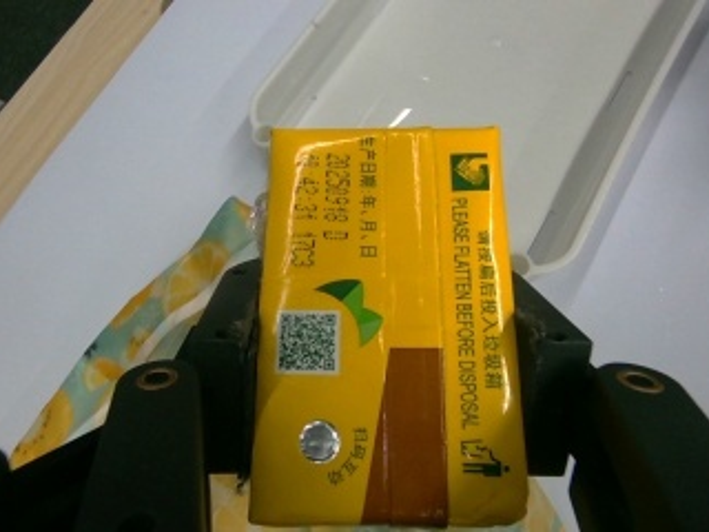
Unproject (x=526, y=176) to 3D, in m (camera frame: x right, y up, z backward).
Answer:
(0.106, 0.056, -0.306)

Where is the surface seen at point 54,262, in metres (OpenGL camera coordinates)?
(-0.199, 0.002, -0.304)

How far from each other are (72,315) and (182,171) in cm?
11.8

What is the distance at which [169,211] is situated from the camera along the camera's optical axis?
0.311 meters

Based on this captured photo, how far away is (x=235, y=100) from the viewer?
1.105 feet

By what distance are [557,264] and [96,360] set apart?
9.86 inches

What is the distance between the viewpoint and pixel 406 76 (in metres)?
0.334

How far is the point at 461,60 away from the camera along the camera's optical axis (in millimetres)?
336

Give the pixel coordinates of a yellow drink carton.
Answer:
[393, 322]

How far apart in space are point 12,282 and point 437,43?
1.093 ft

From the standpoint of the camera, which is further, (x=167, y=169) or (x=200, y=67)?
(x=200, y=67)

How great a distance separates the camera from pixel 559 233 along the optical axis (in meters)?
0.283

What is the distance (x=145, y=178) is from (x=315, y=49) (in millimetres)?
146

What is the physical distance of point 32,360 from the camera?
28.4cm

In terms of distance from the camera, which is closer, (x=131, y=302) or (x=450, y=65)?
(x=131, y=302)

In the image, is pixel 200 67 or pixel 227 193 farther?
pixel 200 67

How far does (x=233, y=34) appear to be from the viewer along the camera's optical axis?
1.169 ft

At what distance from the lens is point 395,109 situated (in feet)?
1.069
